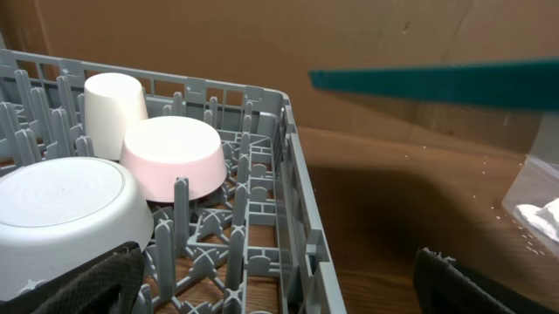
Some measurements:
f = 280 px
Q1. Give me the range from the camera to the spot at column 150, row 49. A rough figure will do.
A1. 56 cm, roughly.

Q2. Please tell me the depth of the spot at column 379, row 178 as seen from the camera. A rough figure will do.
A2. About 49 cm from the camera.

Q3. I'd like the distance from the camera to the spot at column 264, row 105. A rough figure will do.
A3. Maybe 49 cm.

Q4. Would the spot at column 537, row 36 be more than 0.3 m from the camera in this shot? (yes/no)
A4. Yes

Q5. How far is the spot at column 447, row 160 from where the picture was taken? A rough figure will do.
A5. Around 60 cm.

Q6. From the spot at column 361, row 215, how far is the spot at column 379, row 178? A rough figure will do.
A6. Close to 12 cm.

